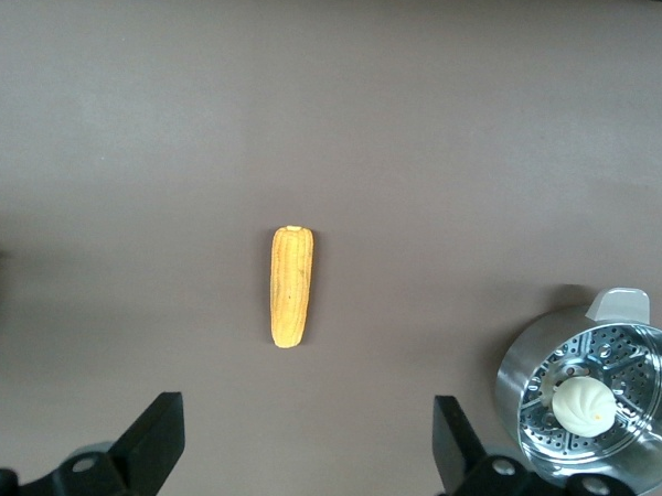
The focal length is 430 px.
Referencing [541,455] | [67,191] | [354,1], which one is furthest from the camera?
[541,455]

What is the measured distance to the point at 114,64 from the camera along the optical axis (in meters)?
0.527

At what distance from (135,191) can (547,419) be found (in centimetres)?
64.3

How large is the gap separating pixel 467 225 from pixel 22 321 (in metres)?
0.605

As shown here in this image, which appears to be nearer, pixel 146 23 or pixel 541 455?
pixel 146 23

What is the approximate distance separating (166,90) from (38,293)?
318mm

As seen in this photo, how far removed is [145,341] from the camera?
0.579m

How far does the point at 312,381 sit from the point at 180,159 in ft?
1.123

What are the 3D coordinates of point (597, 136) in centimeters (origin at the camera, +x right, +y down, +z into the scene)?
(34.1, -14.3, 53.5)

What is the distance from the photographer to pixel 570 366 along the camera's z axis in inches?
23.04

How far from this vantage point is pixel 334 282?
22.26 inches

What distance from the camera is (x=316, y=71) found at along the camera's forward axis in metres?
0.527

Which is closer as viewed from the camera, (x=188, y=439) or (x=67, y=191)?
(x=67, y=191)

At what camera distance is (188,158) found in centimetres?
54.3

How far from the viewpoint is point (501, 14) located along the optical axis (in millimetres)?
515

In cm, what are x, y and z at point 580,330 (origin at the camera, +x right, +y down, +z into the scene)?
(30.0, 9.9, 50.1)

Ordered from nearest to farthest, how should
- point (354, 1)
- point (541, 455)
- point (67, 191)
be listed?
1. point (354, 1)
2. point (67, 191)
3. point (541, 455)

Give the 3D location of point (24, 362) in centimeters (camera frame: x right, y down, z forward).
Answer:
(-41.6, 15.6, 58.4)

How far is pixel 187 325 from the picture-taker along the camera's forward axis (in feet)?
1.888

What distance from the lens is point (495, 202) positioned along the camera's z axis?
21.59 inches

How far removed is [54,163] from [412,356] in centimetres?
52.9

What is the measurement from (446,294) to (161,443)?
481mm
